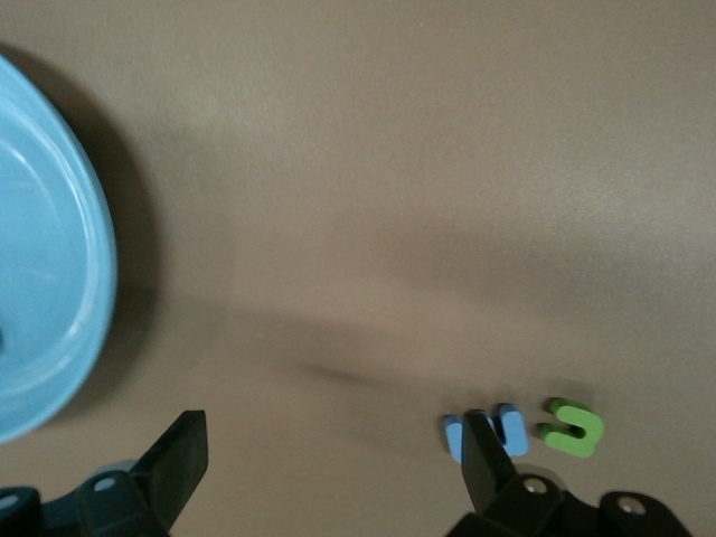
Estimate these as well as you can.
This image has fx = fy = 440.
Operator: what's the side-to-side gap from the fingers to the blue plate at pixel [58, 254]
A: 13.5 centimetres left
B: 13.5 centimetres right
Robot: A
Operator: Robot, how far forward along the gripper's pointing direction is the blue plate from your fingertips?
A: 4.8 centimetres
B: 6.8 centimetres
C: 3.4 centimetres
D: 9.8 centimetres
Robot: A
